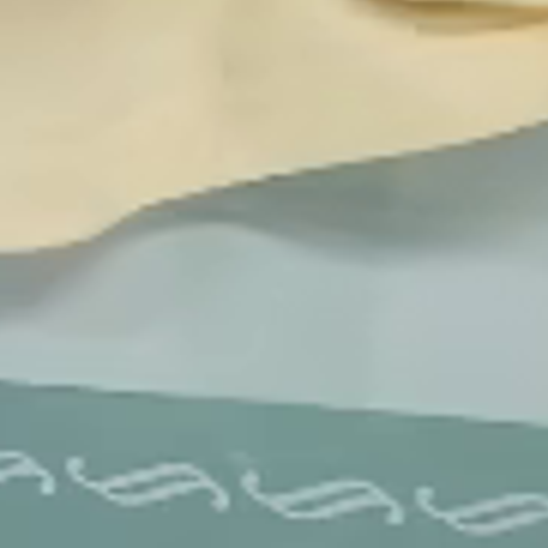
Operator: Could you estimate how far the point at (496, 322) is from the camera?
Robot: ~287 millimeters.
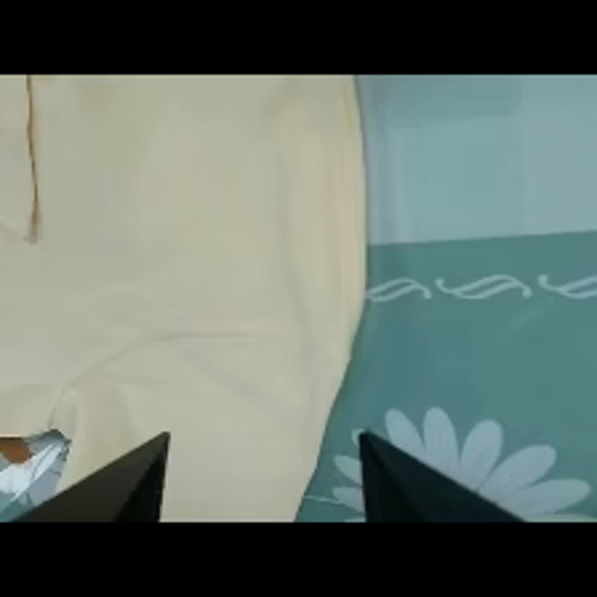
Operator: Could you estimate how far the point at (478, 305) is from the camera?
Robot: ~234 millimeters.
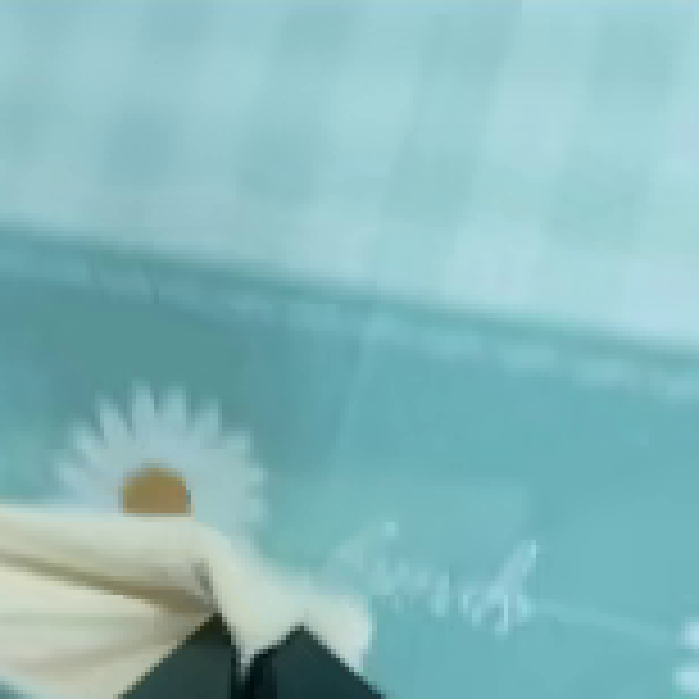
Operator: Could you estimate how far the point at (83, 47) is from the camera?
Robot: ~573 millimeters.
